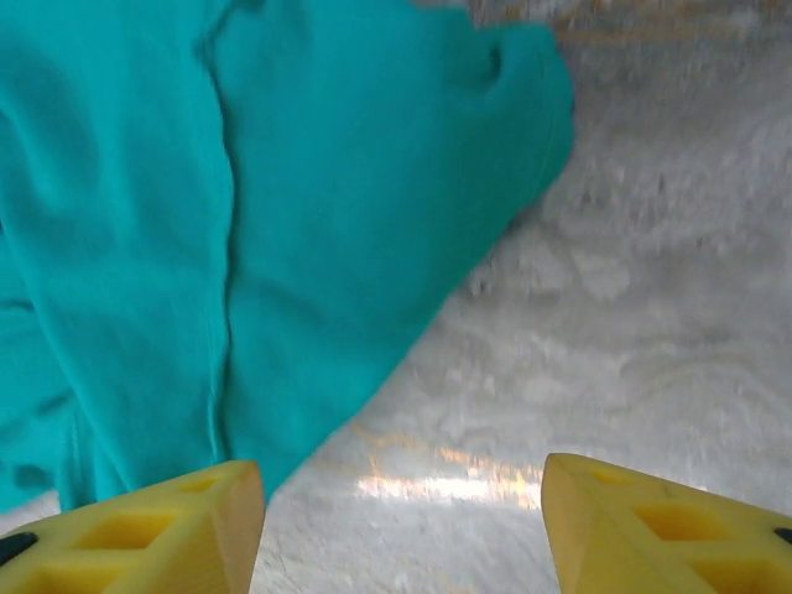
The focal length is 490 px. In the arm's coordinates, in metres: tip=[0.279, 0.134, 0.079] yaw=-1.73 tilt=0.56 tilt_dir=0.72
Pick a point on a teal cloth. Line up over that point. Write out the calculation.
Teal cloth: at (251, 191)
Where the gripper would land: (492, 390)
Offset right in the picture ≈ -0.070 m
Offset up in the picture ≈ 0.064 m
Picture right, in the arm's axes = (cos(yaw), sin(yaw)) = (cos(-1.73), sin(-1.73)) = (-0.159, -0.987)
Picture up, in the arm's axes = (-sin(yaw), cos(yaw)) = (0.987, -0.159)
Move = offset right × picture right + offset up × picture up = -0.070 × (-0.159, -0.987) + 0.064 × (0.987, -0.159) = (0.074, 0.059) m
New position = tip + move = (0.279, 0.134) + (0.074, 0.059) = (0.353, 0.193) m
Distance to move = √(0.074² + 0.059²) = 0.095 m
Already lined up (within 0.02 m)? 0.095 ≥ 0.02, so no
